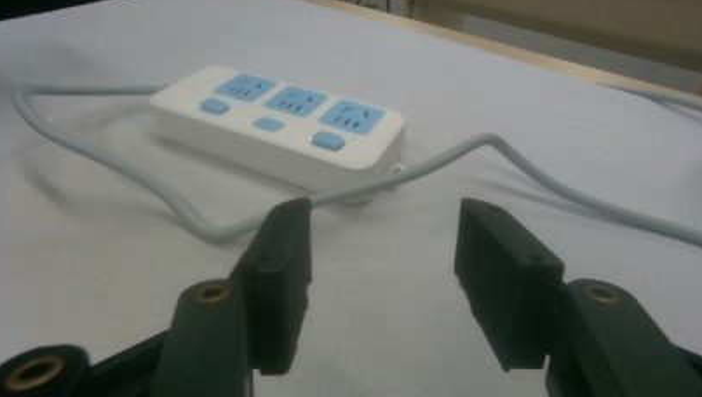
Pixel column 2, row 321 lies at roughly 16.4 cm from the camera.
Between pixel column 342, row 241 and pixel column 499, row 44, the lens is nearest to pixel column 342, row 241.
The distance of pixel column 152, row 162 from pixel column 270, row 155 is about 8.6 cm.
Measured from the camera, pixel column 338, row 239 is 20.7 cm away.
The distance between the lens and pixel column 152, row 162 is 25.0 cm.
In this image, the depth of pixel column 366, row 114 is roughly 24.9 cm.
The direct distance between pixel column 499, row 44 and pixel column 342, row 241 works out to 37.2 cm.
